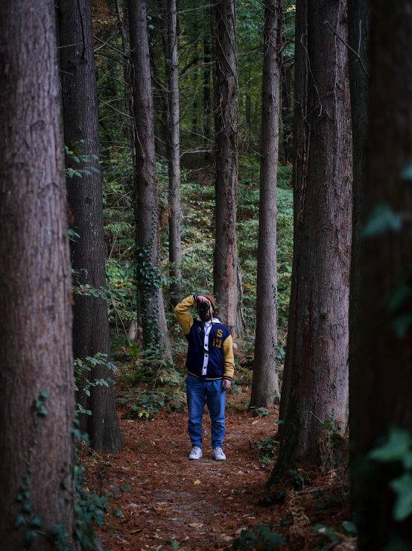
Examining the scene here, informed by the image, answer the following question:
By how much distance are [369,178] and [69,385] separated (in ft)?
7.01

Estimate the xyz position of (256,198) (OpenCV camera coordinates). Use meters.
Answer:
(2.07, -3.14, 20.47)

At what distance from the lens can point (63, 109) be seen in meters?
6.91

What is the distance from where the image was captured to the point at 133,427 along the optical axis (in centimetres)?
939

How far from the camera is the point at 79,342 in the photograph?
22.9 ft

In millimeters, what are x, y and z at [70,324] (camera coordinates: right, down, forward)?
(-832, 302, 3072)

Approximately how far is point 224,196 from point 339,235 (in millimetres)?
6993

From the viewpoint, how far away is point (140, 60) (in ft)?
38.1

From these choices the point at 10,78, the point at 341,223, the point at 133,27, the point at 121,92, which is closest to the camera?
the point at 10,78

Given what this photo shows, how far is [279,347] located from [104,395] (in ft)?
16.1

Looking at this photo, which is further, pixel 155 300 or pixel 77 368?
pixel 155 300

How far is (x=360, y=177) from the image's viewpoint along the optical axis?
3725 millimetres

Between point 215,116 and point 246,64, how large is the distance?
9184mm

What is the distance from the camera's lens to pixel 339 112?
502 centimetres

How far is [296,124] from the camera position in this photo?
5.46 m

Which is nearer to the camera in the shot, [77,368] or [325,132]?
[325,132]

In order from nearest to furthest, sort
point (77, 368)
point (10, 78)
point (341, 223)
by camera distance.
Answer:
1. point (10, 78)
2. point (341, 223)
3. point (77, 368)

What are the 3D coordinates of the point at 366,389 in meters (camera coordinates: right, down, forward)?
(0.59, 0.42, 1.84)

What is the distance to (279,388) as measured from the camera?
438 inches

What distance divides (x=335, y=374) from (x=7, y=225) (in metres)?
3.48

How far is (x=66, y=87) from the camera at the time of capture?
683 centimetres

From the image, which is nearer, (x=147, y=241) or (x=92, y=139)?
(x=92, y=139)

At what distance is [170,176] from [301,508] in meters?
11.8
